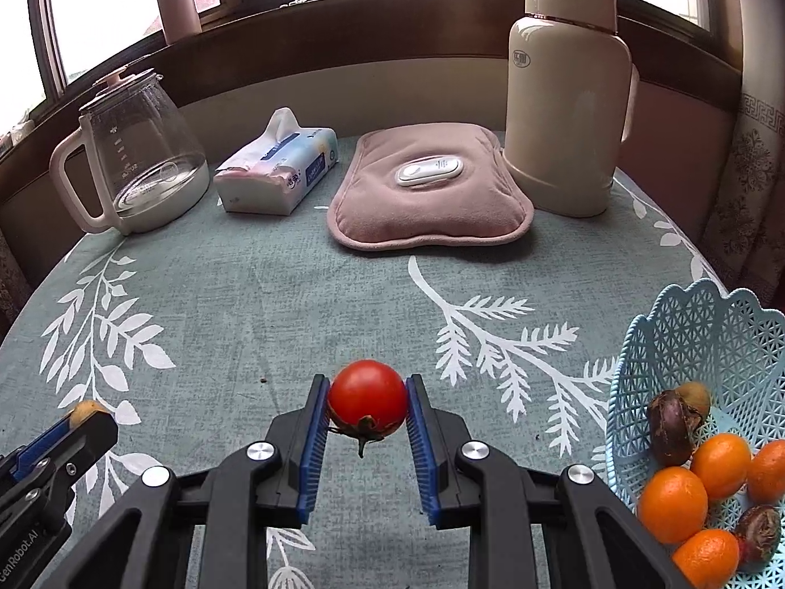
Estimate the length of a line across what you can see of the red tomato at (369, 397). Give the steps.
Actual size ≈ 2.4 cm
Edge pixels: (353, 429), (387, 364)
Size in pixels = √((387 - 353)² + (429 - 364)²) = 73 px
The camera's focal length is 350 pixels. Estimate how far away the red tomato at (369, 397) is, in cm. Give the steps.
Depth = focal length × actual size / size in pixels = 350 × 2.4 / 73 = 11.5 cm
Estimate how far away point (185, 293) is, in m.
0.270
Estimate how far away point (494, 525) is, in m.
0.051
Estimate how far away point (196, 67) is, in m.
0.426
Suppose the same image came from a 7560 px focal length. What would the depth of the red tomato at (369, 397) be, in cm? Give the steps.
Depth = focal length × actual size / size in pixels = 7560 × 2.4 / 73 = 248.5 cm
